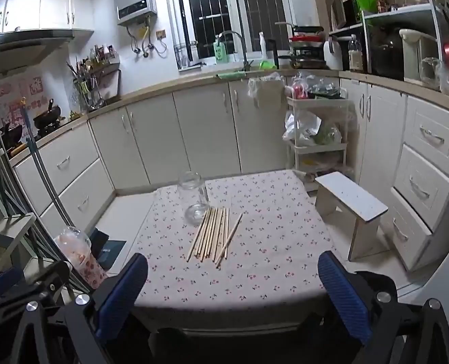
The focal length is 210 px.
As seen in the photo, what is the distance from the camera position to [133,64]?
162.5 cm

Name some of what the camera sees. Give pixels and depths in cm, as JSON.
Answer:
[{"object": "tabletop", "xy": [266, 274], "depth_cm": 39.9}, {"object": "upright jar", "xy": [195, 197], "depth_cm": 58.5}]

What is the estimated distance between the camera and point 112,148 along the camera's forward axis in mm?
1498

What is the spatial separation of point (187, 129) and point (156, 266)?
110.8 cm

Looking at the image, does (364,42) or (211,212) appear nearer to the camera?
(211,212)

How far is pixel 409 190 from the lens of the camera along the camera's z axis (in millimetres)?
623

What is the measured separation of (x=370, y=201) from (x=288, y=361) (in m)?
0.736

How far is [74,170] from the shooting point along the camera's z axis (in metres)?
1.213

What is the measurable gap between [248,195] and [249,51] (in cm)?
160.2

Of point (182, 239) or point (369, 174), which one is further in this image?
point (369, 174)

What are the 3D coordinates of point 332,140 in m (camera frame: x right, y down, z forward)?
(0.628, -0.253, 1.092)

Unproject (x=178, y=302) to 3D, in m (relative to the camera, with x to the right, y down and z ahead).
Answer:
(-0.096, 0.242, 0.366)

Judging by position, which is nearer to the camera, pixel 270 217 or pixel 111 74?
pixel 270 217

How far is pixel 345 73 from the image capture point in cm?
101.3

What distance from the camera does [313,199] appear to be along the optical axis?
4.038 ft

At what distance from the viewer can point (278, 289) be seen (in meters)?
0.360

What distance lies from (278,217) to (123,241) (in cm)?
107.3

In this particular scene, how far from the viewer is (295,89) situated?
40.20 inches
